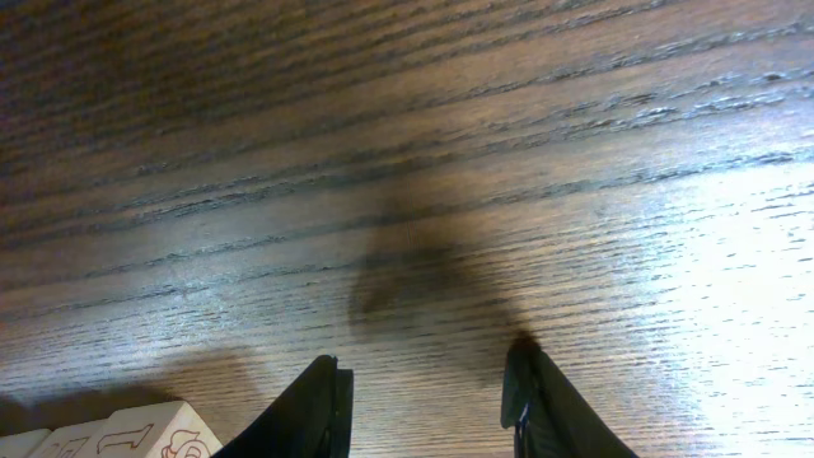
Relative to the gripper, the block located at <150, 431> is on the left.
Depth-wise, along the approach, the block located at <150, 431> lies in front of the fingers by 0.8cm.
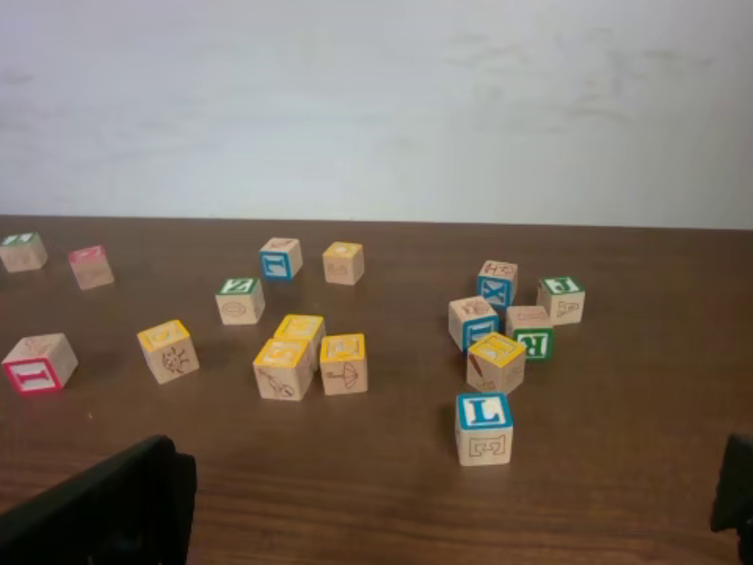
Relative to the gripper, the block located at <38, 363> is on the left.
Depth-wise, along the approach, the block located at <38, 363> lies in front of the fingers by 23.0cm.
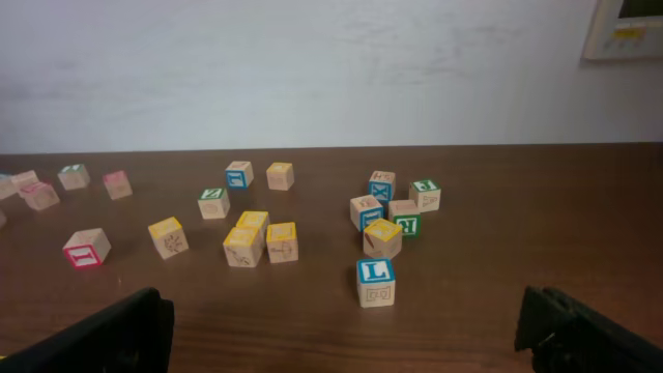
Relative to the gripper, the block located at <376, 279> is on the right.
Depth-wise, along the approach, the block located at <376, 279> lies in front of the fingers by 16.2cm.
